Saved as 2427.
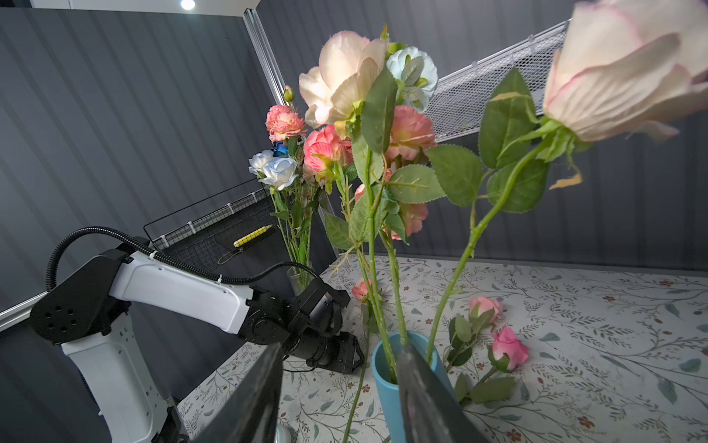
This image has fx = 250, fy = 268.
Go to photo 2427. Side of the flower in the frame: right.
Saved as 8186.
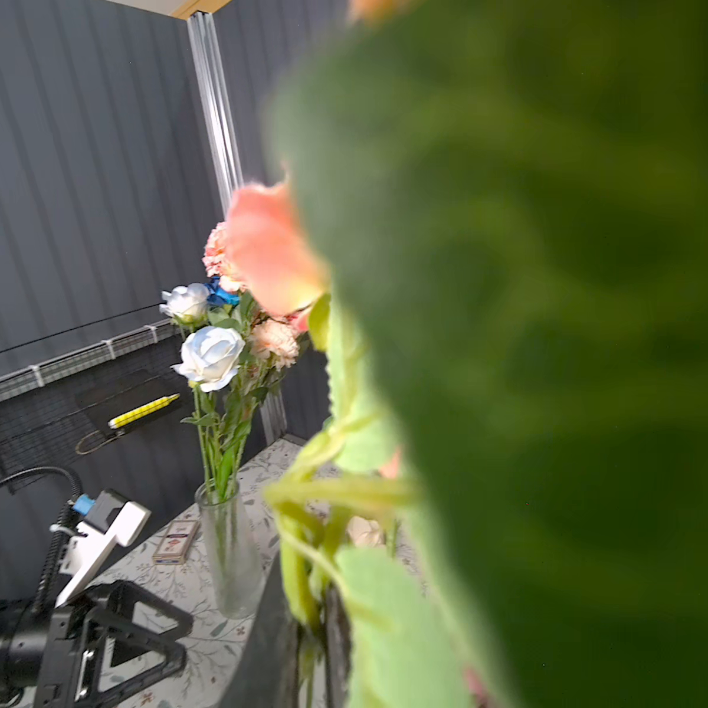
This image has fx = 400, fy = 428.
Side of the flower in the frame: left.
